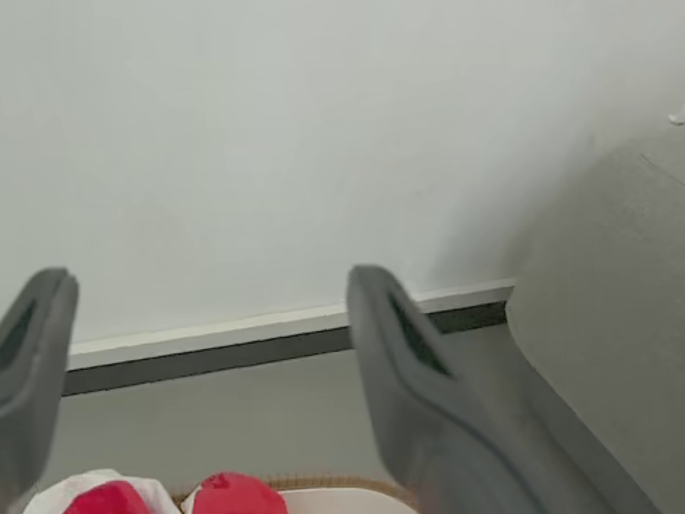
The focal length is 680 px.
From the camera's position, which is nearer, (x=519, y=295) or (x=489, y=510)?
(x=489, y=510)

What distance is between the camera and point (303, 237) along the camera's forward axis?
718 millimetres

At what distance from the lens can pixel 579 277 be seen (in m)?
0.658

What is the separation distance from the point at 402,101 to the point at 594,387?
0.309 metres

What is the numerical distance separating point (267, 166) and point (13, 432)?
0.580m

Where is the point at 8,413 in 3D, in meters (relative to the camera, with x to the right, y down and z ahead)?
(-0.039, 0.019, 0.075)

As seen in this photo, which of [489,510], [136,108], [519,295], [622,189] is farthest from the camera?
[519,295]

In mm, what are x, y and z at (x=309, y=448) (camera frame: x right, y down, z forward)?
(-35, 198, 716)

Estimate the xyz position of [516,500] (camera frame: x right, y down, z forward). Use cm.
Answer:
(1.7, 2.5, 7.4)

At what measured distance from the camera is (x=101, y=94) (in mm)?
531

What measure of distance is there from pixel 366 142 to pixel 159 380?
1.123 ft

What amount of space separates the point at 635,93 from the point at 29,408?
2.707 feet

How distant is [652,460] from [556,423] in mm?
125

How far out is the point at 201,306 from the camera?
28.11 inches

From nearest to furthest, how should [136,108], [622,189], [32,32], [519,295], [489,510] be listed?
[489,510] → [32,32] → [136,108] → [622,189] → [519,295]

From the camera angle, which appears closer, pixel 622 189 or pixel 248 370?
pixel 622 189

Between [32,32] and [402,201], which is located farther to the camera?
[402,201]

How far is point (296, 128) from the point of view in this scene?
0.636 m

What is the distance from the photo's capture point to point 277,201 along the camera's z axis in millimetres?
674

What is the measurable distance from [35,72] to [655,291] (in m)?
0.520

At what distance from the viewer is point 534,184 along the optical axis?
32.24 inches

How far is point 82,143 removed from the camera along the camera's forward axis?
54.7 cm

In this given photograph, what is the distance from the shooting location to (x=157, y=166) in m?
0.592
